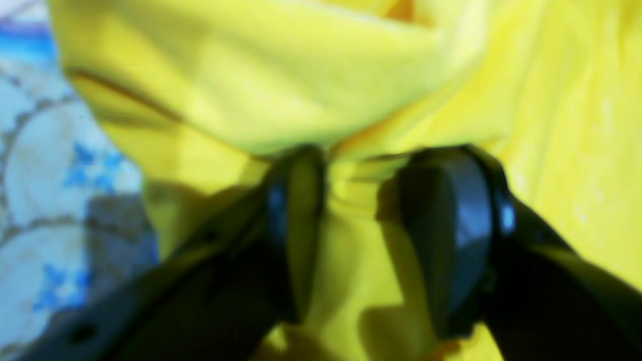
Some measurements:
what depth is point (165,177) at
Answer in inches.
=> 3.8 in
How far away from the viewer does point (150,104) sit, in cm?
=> 9.3 cm
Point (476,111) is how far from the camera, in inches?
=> 4.1 in
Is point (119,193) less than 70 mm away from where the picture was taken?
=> no
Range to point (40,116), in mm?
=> 97 mm
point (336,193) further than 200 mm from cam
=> no
